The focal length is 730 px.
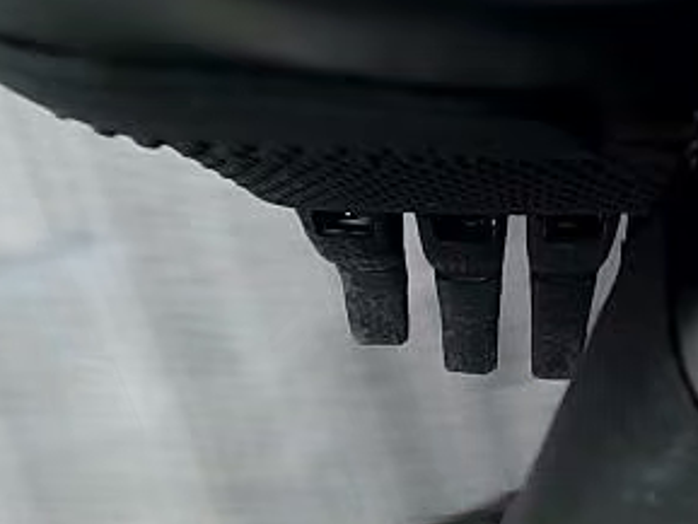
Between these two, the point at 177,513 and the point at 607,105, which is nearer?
the point at 607,105

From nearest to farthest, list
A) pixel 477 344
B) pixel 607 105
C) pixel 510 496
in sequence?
pixel 607 105
pixel 477 344
pixel 510 496

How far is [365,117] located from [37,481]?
57.1 cm

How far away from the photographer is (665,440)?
73mm

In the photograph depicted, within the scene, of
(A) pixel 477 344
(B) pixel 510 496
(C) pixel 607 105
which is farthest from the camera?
(B) pixel 510 496

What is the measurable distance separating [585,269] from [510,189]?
0.049 meters

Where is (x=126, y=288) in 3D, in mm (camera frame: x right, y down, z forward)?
(-154, 22, 588)

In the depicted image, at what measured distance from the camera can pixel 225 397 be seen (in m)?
0.572

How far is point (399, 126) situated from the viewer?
68 millimetres

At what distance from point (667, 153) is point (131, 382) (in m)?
0.553

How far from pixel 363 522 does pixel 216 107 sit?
0.524 meters

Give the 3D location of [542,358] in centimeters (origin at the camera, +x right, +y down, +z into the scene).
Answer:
(4.2, 2.1, 15.8)

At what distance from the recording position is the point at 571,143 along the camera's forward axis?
0.066 meters

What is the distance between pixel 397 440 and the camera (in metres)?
0.554

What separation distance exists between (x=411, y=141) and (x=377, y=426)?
50.5 centimetres

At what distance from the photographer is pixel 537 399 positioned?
1.775ft

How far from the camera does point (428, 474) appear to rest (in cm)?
54.8

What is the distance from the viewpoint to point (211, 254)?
0.582 meters

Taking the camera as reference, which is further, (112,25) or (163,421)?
(163,421)

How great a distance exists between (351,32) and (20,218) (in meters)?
0.589

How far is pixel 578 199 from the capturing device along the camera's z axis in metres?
0.082

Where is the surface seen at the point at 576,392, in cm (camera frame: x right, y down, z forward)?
(2.8, 1.6, 8.8)

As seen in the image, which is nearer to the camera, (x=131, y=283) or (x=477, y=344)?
(x=477, y=344)
